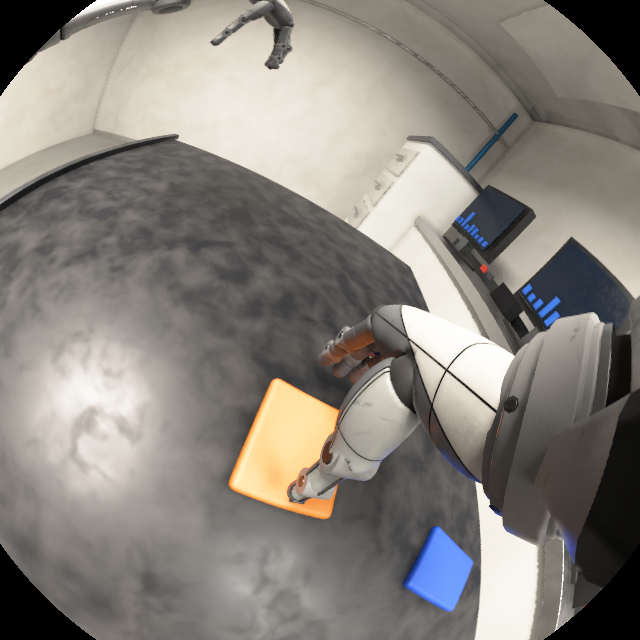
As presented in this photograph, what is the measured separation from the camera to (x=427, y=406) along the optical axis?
0.06m

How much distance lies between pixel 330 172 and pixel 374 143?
0.61 m

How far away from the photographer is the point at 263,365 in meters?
0.23

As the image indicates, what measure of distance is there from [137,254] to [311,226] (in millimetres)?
373

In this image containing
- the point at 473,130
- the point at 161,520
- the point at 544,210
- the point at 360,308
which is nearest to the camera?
the point at 161,520

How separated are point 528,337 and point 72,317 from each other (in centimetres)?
133.2

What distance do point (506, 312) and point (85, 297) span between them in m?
1.76

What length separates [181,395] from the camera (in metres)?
0.16

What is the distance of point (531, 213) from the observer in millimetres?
894

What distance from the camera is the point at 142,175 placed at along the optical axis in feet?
0.95

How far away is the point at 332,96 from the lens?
5.483 feet

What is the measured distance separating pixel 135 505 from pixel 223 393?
0.12 metres

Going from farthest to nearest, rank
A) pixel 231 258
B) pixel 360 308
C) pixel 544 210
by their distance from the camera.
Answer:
pixel 544 210 > pixel 360 308 > pixel 231 258

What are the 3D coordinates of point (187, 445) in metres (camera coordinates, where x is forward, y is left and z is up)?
(0.140, 0.100, -0.094)

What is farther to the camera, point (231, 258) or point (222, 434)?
point (231, 258)

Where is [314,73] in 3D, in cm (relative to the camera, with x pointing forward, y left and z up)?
(147.5, 5.7, 255.7)

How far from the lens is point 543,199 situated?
1231 millimetres

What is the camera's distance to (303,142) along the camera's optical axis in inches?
81.65

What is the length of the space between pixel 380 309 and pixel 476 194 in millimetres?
2028

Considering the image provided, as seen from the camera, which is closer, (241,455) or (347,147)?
(241,455)

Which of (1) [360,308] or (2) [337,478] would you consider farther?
(1) [360,308]

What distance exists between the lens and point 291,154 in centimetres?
217.8

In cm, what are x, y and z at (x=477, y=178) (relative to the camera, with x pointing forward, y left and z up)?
(208.6, -195.4, 175.5)
